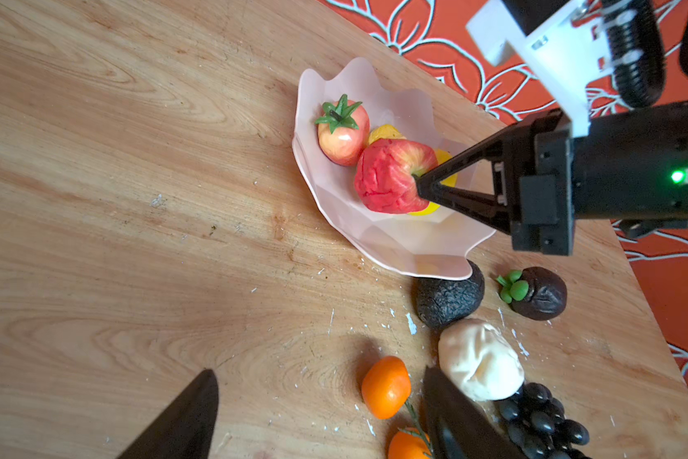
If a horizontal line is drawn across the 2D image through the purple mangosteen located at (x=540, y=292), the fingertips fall below it.
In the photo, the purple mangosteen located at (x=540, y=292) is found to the right of the gripper.
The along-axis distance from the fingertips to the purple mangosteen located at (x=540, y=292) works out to 7.7 inches.
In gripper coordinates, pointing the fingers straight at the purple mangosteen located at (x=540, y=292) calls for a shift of 10.3 inches right and 4.9 inches down.
